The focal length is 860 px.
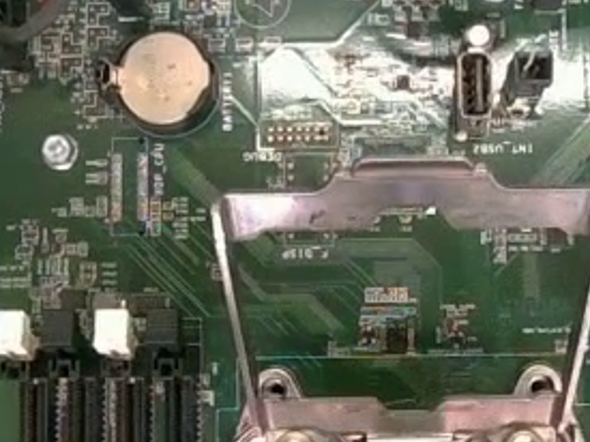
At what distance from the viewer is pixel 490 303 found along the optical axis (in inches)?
6.95

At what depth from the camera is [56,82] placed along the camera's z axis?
0.639ft

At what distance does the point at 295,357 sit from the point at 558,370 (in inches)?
2.18

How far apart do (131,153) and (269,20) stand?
0.042 m

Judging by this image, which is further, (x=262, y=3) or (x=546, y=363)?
(x=262, y=3)

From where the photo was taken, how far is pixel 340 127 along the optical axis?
187mm

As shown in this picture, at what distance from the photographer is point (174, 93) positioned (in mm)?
185

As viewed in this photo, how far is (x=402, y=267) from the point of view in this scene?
0.590ft

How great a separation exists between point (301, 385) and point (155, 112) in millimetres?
65

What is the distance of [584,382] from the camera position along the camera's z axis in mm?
171

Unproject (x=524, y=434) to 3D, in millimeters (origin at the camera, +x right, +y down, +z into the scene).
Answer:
(46, 43, 165)

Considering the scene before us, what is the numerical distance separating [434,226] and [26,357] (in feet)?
0.285

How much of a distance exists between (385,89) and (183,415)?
81mm

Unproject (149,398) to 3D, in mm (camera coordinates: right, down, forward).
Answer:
(-30, 37, 178)

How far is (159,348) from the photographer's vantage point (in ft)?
0.559

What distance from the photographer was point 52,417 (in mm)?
179

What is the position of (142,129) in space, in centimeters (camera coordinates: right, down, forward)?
(-3.2, -1.9, 19.1)

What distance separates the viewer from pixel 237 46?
7.56 inches

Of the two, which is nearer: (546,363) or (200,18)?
(546,363)
